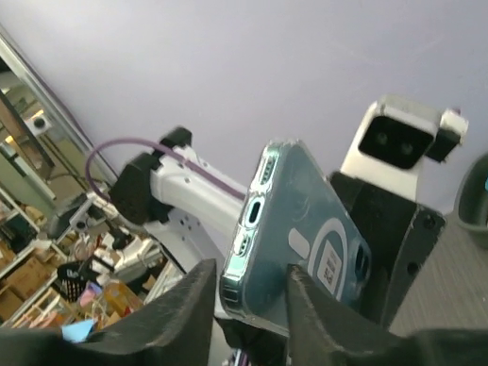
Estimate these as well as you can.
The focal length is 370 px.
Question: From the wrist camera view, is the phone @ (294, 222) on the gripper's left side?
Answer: No

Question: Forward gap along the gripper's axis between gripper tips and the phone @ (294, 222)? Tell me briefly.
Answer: 0.022 meters from the fingertips.

